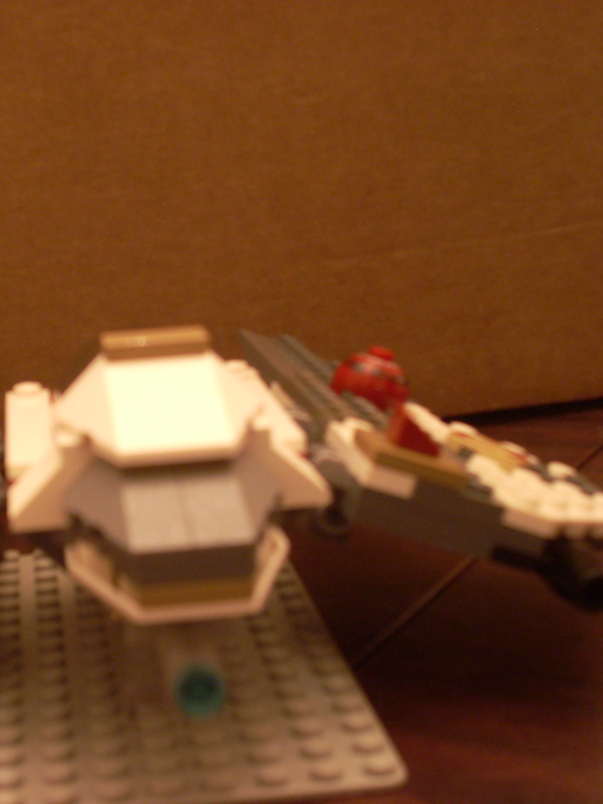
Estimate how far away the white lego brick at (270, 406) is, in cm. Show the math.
Opposite edges: (227, 360), (299, 452)
Real size ≈ 2.0 cm
Size in the image = sqrt((299 - 227)^2 + (452 - 360)^2) = 117 px
Focal length ≈ 1670 px
Depth = focal length * real size / size in the image = 1670 * 2.0 / 117 = 28.5 cm
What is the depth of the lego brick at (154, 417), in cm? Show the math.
Opposite edges: (55, 410), (252, 401)
Real size ≈ 2.8 cm
Size in the image = sqrt((252 - 55)^2 + (410 - 401)^2) = 197 px
Depth = focal length * real size / size in the image = 1670 * 2.8 / 197 = 23.7 cm
